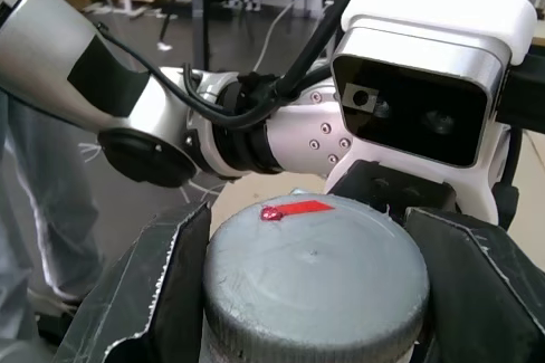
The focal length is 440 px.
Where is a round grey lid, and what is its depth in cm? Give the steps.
Position in the image: (317, 294)
Endpoints: (204, 288), (428, 288)
Size in the image = 428 - 204 = 224 px
True size: about 4.1 cm
Distance = focal length * true size / size in the image = 440 * 4.1 / 224 = 8.1 cm
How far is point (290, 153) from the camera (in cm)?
25.7
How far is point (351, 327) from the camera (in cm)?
7.3
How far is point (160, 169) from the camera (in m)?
0.295
